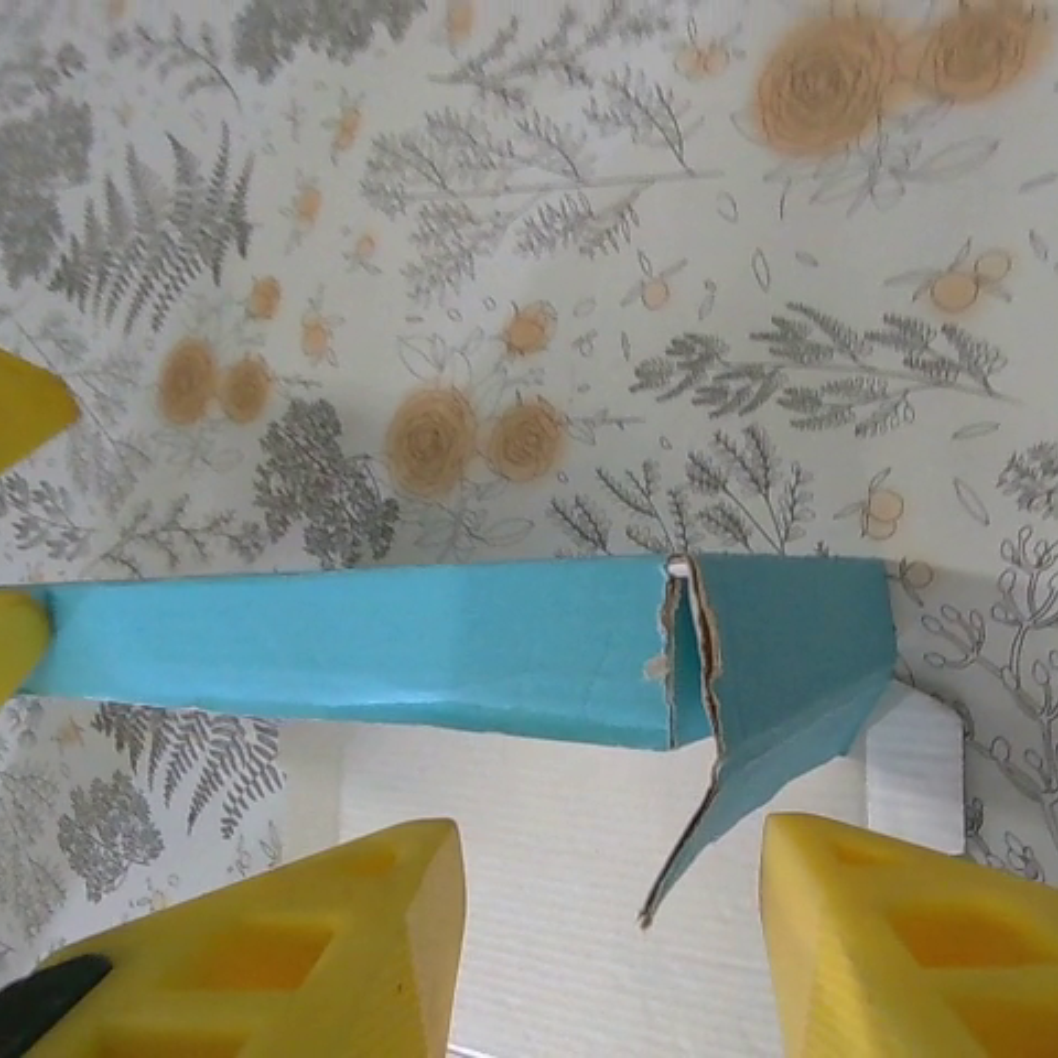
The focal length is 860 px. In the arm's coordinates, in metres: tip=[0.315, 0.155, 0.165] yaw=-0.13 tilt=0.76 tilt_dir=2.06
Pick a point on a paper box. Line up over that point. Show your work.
Paper box: pixel (759, 651)
Spot straight below the gripper: (756, 796)
Error right in the picture ~ 0.002 m
Error up in the picture ~ 0.022 m
Picture right, in the arm's axes = (cos(yaw), sin(yaw)) = (cos(-0.13), sin(-0.13)) = (0.992, -0.130)
Picture up, in the arm's axes = (-sin(yaw), cos(yaw)) = (0.130, 0.992)
Move = error right * picture right + error up * picture up = 0.002 * (0.992, -0.130) + 0.022 * (0.130, 0.992) = (0.005, 0.022) m
Target = tip + move = (0.315, 0.155) + (0.005, 0.022) = (0.320, 0.177) m
Distance to move = sqrt(0.005**2 + 0.022**2) = 0.023 m
Lined up already (within 0.02 m)? 0.023 >= 0.02, so no
